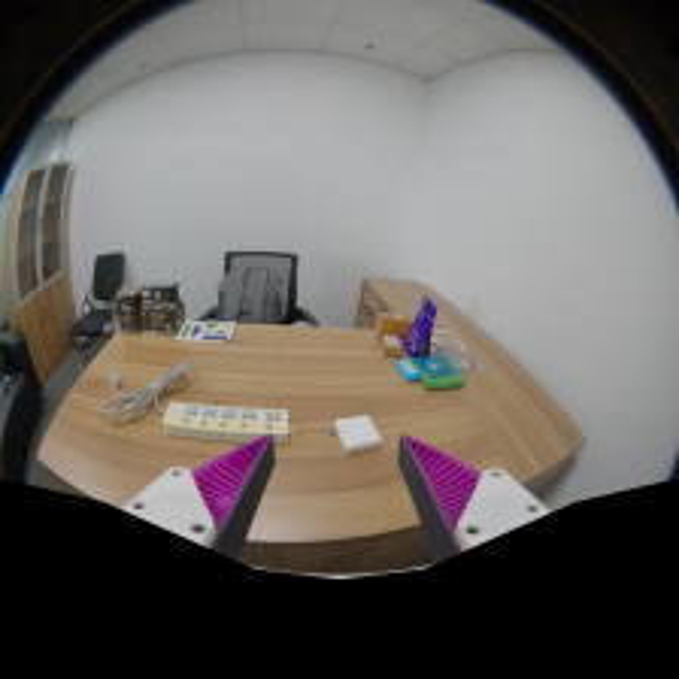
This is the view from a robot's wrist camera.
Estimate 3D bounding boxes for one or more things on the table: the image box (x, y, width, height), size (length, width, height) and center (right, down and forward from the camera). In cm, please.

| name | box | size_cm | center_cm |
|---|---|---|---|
| white power strip | [164, 403, 127, 40] | [26.2, 6.8, 3.6] | [-22.7, 17.4, 47.5] |
| white square box | [333, 415, 49, 40] | [8.2, 7.4, 2.6] | [3.5, 19.8, 51.9] |

